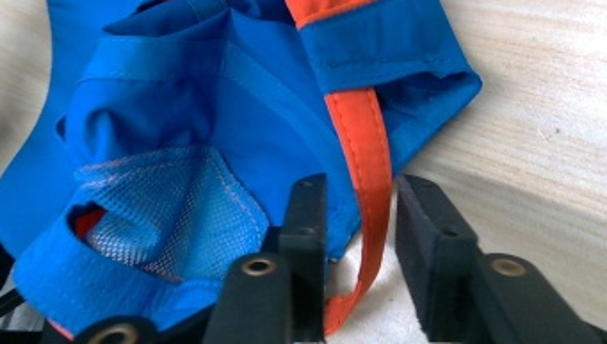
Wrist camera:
Prompt: Where along the depth axis is the orange back strap located at (364, 147), counting from the camera? Answer 'can't see it' if you can't see it.
Response: 8.9 cm.

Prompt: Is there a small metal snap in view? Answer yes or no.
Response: No.

